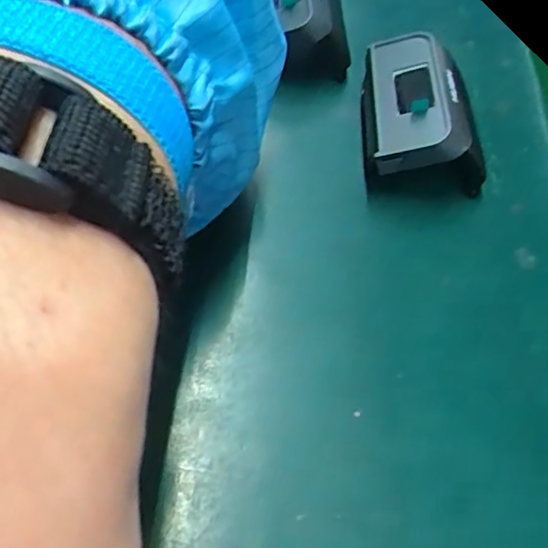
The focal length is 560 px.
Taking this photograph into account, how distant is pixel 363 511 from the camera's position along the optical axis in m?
0.150

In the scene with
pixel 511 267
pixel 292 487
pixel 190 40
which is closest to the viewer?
pixel 190 40

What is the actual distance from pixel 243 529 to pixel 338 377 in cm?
5.2

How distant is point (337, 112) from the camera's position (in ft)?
0.806

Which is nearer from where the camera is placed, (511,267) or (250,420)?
(250,420)

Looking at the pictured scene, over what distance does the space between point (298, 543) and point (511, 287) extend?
11.5 cm

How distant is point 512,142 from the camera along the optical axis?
245 mm

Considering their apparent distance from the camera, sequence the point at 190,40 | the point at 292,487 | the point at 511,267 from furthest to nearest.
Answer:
the point at 511,267 > the point at 292,487 > the point at 190,40

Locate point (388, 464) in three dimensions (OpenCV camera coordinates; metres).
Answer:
(0.032, 0.053, 0.158)

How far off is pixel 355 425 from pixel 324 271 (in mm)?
55

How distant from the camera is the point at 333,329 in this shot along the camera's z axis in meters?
0.183

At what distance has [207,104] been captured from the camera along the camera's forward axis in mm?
133

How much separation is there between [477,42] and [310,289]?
18.5 cm

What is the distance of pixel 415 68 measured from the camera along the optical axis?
0.776 feet

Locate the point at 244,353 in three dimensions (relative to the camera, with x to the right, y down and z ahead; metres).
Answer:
(-0.009, 0.024, 0.173)

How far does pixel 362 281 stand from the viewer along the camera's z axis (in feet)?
0.637

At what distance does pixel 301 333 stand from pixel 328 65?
0.459 ft

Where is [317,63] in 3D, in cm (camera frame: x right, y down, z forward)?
(2.0, -9.7, 25.8)

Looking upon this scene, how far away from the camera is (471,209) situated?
222 mm

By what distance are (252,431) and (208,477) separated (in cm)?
1.7

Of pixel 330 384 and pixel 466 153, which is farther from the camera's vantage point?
pixel 466 153

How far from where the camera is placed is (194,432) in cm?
15.8

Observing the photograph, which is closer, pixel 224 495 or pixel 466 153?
pixel 224 495
